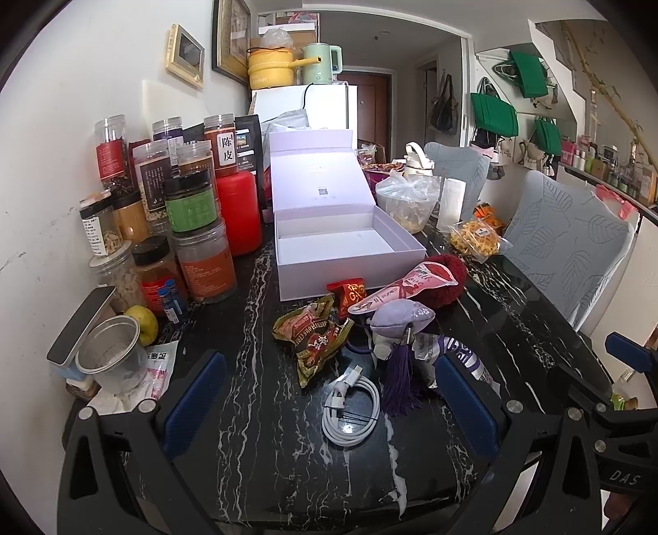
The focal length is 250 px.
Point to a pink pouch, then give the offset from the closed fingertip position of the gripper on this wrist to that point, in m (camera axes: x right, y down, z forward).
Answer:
(405,286), offset (0.098, -0.025, 0.176)

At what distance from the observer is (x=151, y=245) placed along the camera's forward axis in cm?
28.7

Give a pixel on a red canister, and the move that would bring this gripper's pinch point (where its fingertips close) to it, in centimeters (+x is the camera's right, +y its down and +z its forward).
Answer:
(239, 210), offset (-15.9, -15.7, 29.3)

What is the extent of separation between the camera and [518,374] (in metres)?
0.23

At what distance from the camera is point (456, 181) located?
1.612 ft

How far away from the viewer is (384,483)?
0.15 metres

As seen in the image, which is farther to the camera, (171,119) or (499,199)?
(499,199)

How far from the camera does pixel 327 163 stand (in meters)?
0.59

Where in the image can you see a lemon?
(142, 323)

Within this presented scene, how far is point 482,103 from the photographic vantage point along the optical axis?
1.34 metres

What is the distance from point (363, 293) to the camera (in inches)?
12.69

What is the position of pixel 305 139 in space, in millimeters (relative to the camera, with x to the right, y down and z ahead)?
(-59, -366, 591)

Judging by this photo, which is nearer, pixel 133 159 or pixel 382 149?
pixel 133 159

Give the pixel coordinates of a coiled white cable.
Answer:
(354, 405)

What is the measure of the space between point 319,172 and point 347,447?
55.5 centimetres

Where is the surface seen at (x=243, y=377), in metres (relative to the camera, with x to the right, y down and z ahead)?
(-0.091, 0.107, 0.248)

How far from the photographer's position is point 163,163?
0.921ft

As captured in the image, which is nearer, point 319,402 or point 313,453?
point 313,453

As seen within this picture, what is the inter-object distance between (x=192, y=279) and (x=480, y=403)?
14.12 inches

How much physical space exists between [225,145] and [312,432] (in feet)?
1.46

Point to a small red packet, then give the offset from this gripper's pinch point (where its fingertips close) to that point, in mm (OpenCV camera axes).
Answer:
[350,292], offset (29, -17, 188)

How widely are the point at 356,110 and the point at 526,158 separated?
1948 millimetres

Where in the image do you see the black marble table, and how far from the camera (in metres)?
(255, 453), 0.177 metres
